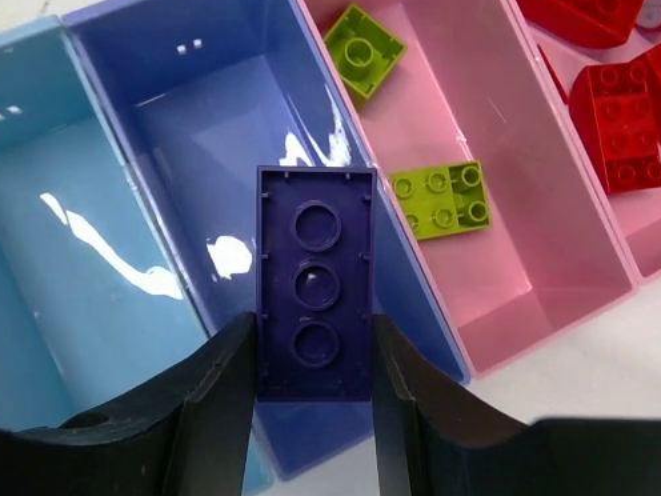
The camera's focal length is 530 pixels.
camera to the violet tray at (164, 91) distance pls 0.24 m
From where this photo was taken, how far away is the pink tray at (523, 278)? 0.26 m
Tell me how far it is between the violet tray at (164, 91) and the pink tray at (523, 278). 0.19 m
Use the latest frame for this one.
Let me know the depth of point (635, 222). 0.27 m
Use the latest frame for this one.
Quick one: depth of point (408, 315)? 0.21 m
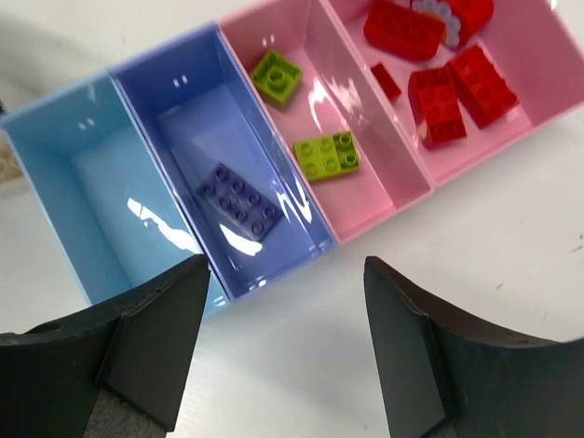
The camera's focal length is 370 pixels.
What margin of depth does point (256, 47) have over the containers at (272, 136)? 0.04 m
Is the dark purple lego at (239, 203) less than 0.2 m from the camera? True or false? false
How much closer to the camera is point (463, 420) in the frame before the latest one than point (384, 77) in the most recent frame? 0.22 m
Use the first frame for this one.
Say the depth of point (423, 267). 0.18 m
